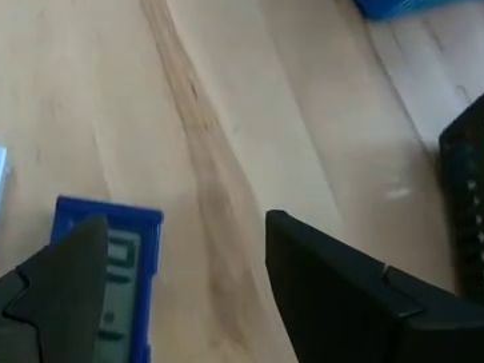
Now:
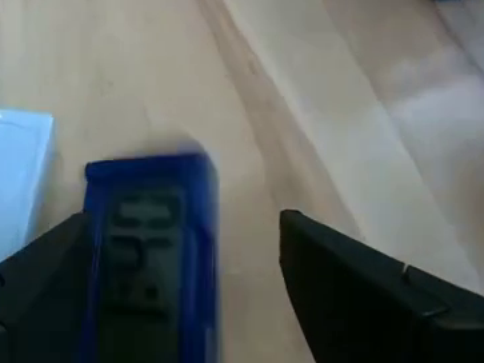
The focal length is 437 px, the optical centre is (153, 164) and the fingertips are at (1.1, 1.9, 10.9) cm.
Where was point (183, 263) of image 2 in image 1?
[137, 295]
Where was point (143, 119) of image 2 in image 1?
[90, 142]
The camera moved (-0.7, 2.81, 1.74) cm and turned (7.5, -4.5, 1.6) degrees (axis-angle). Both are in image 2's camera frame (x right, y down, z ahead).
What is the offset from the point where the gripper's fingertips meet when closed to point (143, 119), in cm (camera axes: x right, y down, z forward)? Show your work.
Match in image 1: (90, 142)
Lens distortion: small
With the camera's turn undone = (90, 142) rotated by (-7.5, 4.5, -1.6) degrees = (125, 201)
Parallax in y = 201 - 119 = 82 px
Pixels from centre = 201 - 164 = 37 px
Depth = (focal length * move down - pixels from centre * move ahead) / parallax = (437 * 2.81 - 37 * 1.74) / 82 = (1227.97 - 64.38) / 82 = 1163.59 / 82 = 14.2 cm
Right of the camera = (x - centre x) * depth / focal length = (143 - 153) * 14.2 / 437 = -0.3 cm
Down from the camera = (y - centre y) * depth / focal length = (119 - 164) * 14.2 / 437 = -1.5 cm
From the fingertips = (right, down, depth) - fingertips = (-0.3, -1.5, 14.2) - (1.1, 1.9, 10.9) = (-1.4, -3.4, 3.3) cm
Would the fingertips close on that exact spot? no
